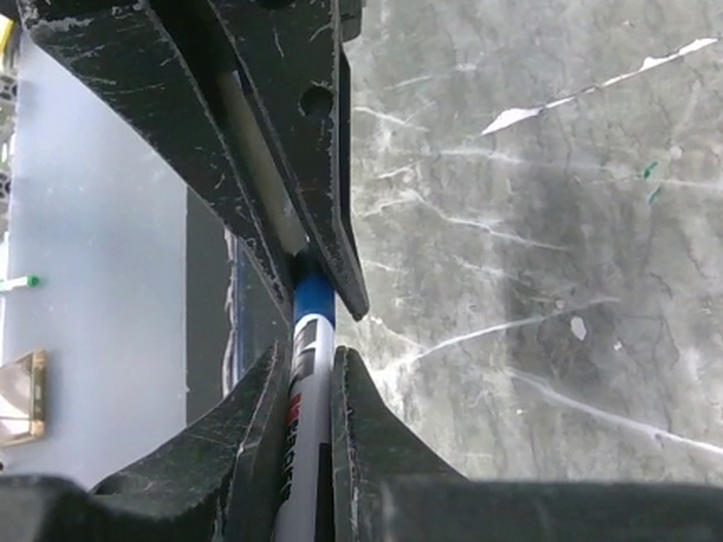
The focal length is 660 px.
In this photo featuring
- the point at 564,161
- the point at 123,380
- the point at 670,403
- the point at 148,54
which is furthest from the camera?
the point at 123,380

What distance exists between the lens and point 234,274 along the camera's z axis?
0.378 meters

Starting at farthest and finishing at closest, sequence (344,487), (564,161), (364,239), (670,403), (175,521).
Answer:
(364,239) > (564,161) > (670,403) > (344,487) > (175,521)

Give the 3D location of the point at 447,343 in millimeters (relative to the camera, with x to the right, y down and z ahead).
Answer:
(35, 30, 270)

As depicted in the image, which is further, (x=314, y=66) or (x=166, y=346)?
(x=166, y=346)

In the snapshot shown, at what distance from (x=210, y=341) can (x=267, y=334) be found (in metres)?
0.054

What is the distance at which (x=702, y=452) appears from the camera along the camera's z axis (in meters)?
0.199

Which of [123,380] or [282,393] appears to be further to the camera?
[123,380]

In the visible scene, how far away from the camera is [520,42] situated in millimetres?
264

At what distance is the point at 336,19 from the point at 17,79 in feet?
2.479

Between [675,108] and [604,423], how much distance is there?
10.6cm

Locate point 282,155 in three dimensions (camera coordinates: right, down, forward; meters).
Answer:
(-0.018, -0.026, 0.149)

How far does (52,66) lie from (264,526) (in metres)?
0.684

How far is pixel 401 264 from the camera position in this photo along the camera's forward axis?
0.961 feet

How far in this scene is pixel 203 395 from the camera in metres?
0.384

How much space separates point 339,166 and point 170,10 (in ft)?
0.178

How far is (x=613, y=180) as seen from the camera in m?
0.230

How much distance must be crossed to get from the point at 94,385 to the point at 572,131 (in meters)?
0.401

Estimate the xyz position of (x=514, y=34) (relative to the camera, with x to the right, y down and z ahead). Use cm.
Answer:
(6.1, -9.5, 26.7)

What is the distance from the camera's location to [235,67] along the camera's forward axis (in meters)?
0.131

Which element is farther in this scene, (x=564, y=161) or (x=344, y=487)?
(x=564, y=161)

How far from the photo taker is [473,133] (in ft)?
0.902

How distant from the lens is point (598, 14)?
242 millimetres
